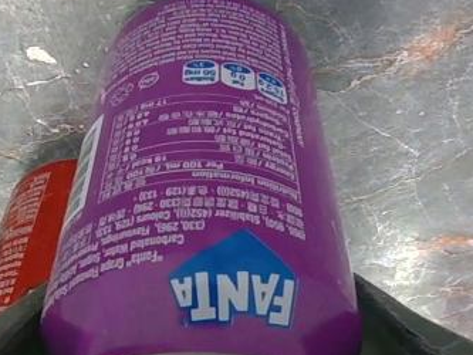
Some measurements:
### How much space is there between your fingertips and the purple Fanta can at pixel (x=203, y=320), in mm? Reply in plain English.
Measured at the fingertips, my distance to the purple Fanta can at pixel (x=203, y=320) is 61 millimetres.

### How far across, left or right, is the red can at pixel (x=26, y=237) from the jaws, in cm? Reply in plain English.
The lateral shift required before the jaws line up with the red can at pixel (x=26, y=237) is 5.7 centimetres left.

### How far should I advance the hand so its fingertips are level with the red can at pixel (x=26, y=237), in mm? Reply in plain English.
Counting only the direction the gripper points, the red can at pixel (x=26, y=237) is ahead of the jaw tips by 26 millimetres.

